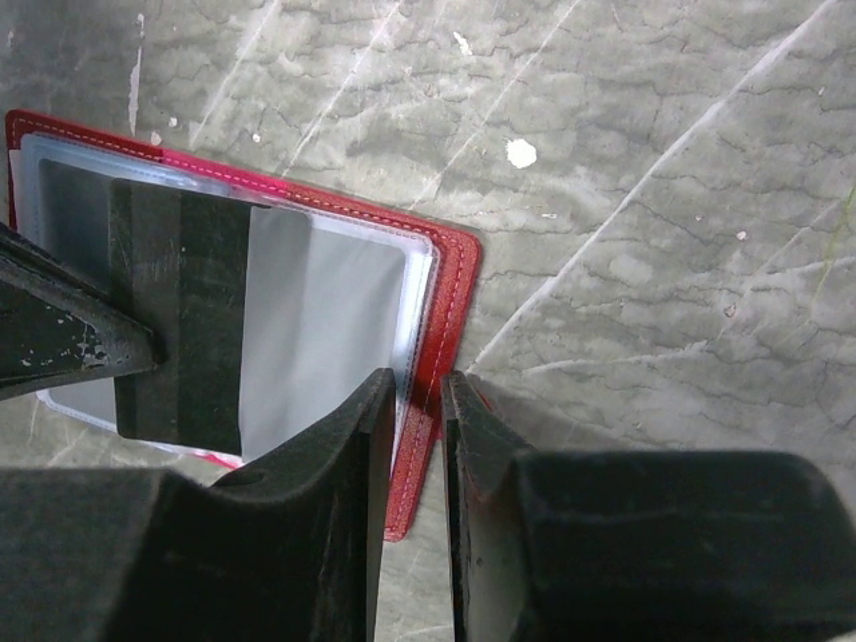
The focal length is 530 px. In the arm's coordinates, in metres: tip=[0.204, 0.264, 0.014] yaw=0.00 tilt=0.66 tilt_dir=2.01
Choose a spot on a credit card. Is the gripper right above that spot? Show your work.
Credit card: pixel (202, 323)
Where the gripper would land: (428, 375)
Gap right in the image ≈ -0.069 m
Gap up in the image ≈ 0.012 m
Image right, in the arm's axes = (cos(yaw), sin(yaw)) = (cos(0.00), sin(0.00)) = (1.000, 0.000)
Image up, in the arm's axes = (-sin(yaw), cos(yaw)) = (0.000, 1.000)
Move = gap right * image right + gap up * image up = -0.069 * (1.000, 0.000) + 0.012 * (0.000, 1.000) = (-0.069, 0.012) m
New position = tip + move = (0.204, 0.264) + (-0.069, 0.012) = (0.135, 0.276) m
Distance to move = sqrt((-0.069)^2 + 0.012^2) = 0.070 m
Lined up (within 0.02 m)? 0.070 >= 0.02, so no
